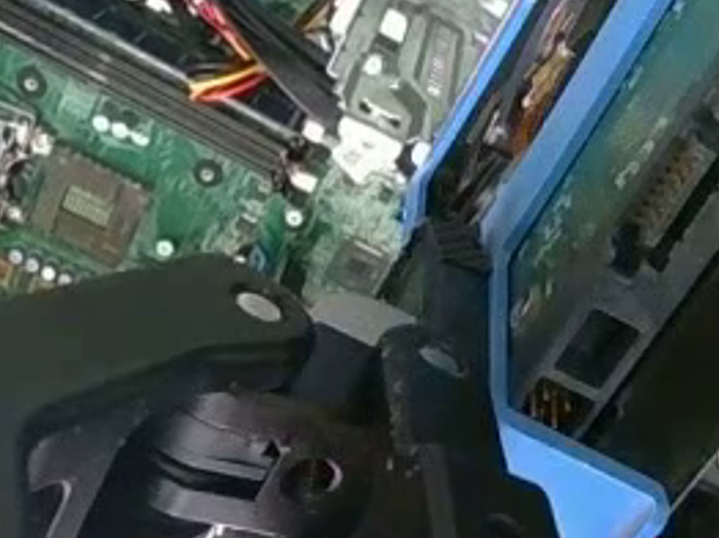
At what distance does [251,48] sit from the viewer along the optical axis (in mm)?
360

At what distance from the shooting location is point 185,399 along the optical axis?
0.101 m

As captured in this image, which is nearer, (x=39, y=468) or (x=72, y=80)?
(x=39, y=468)

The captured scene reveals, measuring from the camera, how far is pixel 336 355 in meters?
0.118

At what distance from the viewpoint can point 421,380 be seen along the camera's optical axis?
11.6cm

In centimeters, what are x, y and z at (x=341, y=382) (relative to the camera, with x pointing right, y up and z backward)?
(-0.2, -1.2, -11.8)

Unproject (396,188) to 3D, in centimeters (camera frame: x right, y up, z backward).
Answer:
(1.6, 3.2, -44.8)

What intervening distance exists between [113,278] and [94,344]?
1.2cm

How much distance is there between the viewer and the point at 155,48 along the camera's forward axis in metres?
0.429

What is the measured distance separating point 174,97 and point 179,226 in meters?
0.057

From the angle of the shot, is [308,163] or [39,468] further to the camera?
[308,163]

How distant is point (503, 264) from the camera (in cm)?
15.1

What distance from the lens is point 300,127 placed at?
427mm

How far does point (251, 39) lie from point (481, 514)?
0.291 metres

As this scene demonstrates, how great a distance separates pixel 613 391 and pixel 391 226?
33.5cm

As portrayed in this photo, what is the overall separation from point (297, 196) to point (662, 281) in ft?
1.070

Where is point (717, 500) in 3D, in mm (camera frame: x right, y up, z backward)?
(42, -27, -122)

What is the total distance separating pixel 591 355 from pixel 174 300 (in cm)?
4.7

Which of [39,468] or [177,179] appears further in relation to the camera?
[177,179]

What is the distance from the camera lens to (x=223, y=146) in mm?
445

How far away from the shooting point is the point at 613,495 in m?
0.118
